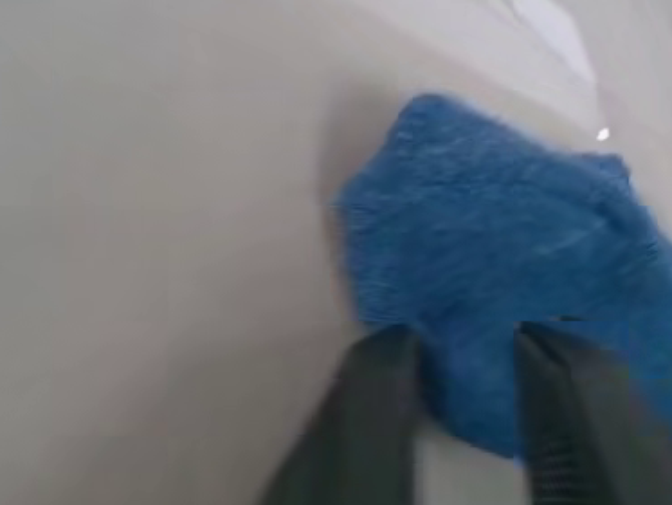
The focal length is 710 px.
If you stretched a string from the spot at x=642, y=130 straight to the spot at x=263, y=24, how long would it be?
20.6 centimetres
How far off is the spot at x=24, y=166 from the spot at x=119, y=302?
1.7 centimetres
How far into the scene is the spot at x=281, y=172, counting from the camera?
10.3 centimetres
When you look at this photo, can you tell me which of the two, the spot at x=642, y=130 or the spot at x=119, y=302, is positioned farther away from the camera that took it?
the spot at x=642, y=130
Report the depth value at the spot at x=8, y=170.
7.4 centimetres
What's the distance to the spot at x=240, y=303 from the camera position?
8.7 centimetres
From where this photo was taken, how far away is the spot at x=263, y=24?
11.6 centimetres
